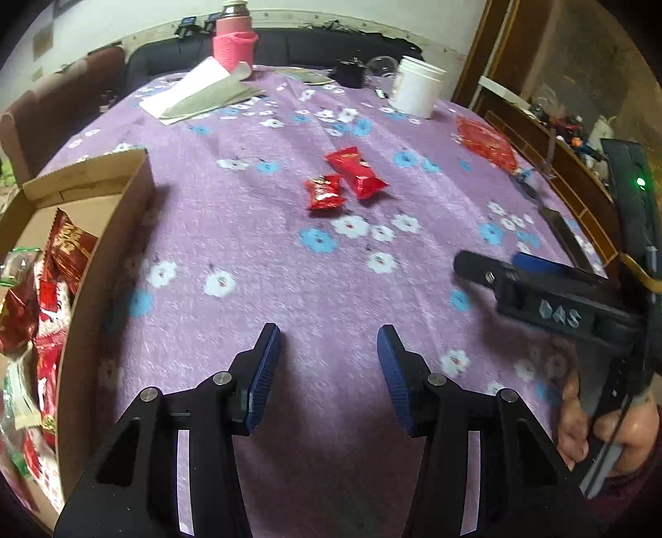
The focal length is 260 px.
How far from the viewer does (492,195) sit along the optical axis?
0.267 m

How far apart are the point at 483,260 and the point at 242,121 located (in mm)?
289

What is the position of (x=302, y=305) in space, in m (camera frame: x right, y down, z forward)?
(-0.014, 0.019, 0.142)

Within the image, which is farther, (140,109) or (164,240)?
(140,109)

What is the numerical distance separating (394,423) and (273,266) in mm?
113

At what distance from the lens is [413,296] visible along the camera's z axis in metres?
0.158

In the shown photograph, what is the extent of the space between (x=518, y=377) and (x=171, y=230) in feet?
0.875

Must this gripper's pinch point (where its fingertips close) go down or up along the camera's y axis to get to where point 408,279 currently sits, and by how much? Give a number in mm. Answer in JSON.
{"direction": "up", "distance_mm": 29}

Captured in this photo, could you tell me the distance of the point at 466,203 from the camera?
0.213m

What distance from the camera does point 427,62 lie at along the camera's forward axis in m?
1.176

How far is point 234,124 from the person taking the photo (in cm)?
24.9

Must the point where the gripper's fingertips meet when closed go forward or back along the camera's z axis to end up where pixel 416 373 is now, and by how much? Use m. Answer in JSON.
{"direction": "back", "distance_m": 0.047}

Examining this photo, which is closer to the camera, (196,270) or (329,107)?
(196,270)

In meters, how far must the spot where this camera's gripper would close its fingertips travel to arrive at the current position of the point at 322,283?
0.035

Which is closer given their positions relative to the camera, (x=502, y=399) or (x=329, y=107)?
(x=502, y=399)

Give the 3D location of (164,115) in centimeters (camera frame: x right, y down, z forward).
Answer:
(-22.4, -21.3, 24.8)

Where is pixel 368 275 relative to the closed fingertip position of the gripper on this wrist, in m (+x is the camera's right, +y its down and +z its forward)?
(0.026, -0.032, 0.031)

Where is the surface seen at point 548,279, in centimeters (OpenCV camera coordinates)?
(10.4, 0.4, 8.7)

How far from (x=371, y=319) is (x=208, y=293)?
9.5 centimetres

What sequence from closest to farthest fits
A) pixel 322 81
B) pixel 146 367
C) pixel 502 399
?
pixel 502 399 < pixel 146 367 < pixel 322 81

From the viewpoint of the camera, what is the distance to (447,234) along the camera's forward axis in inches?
7.90

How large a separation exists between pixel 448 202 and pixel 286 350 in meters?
0.201

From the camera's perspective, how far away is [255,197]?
0.186m

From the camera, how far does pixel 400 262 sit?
0.173 meters

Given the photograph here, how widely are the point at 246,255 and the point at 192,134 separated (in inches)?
7.49

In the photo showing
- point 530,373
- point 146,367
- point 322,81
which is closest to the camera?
point 146,367

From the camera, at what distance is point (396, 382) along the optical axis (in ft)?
0.291
